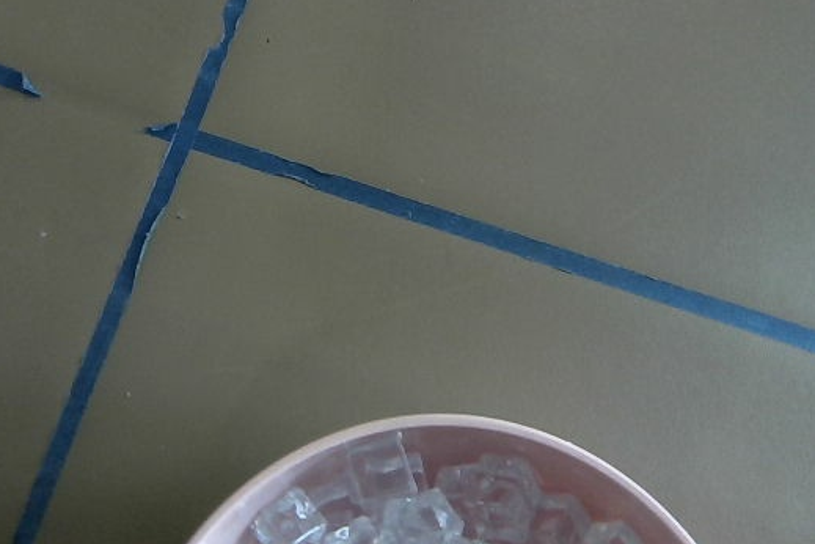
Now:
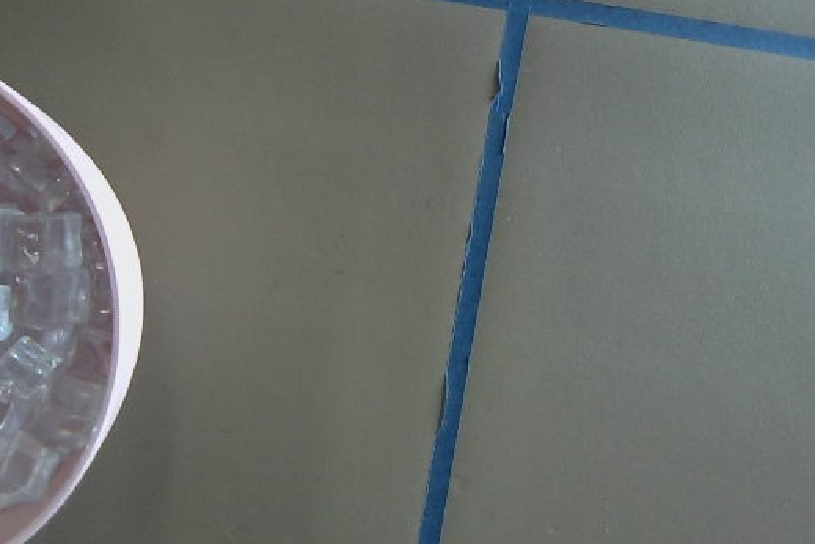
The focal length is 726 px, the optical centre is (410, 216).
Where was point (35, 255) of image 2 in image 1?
out of view
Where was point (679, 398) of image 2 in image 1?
out of view
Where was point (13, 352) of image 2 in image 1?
out of view
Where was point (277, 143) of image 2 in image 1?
[758, 521]
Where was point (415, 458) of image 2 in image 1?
out of view
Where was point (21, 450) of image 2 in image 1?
out of view
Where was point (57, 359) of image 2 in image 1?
out of view
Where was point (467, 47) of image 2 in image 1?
out of view
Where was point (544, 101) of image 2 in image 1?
out of view
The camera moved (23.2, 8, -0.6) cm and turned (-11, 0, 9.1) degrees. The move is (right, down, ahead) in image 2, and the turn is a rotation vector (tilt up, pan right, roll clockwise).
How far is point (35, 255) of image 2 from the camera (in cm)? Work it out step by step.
In image 1: out of view, so can't triangulate
Depth by eye: about 29.2 cm
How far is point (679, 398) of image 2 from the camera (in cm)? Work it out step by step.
In image 1: out of view, so can't triangulate
Depth by eye: about 34.6 cm
